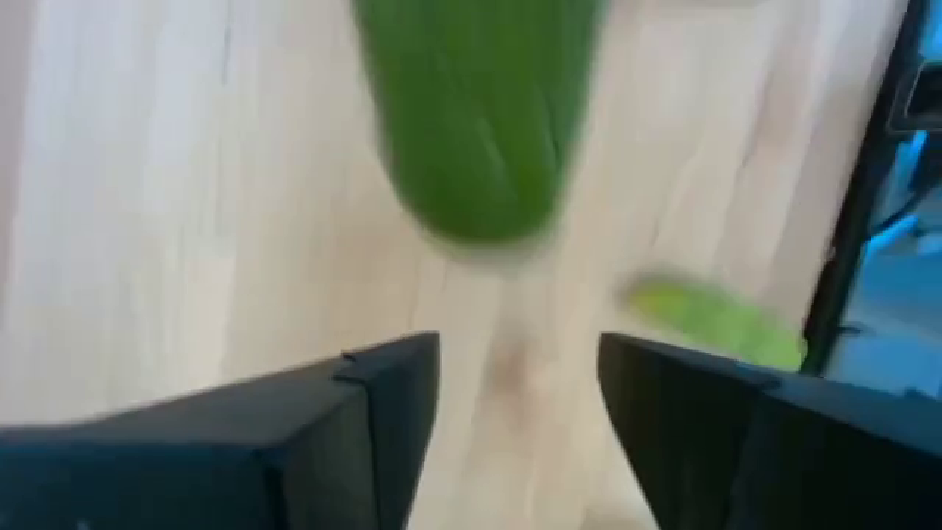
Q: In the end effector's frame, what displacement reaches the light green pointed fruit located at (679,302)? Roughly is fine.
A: 0.11 meters to the right, 0.06 meters down and 0.17 meters forward
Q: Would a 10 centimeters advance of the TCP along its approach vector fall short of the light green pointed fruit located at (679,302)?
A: Yes
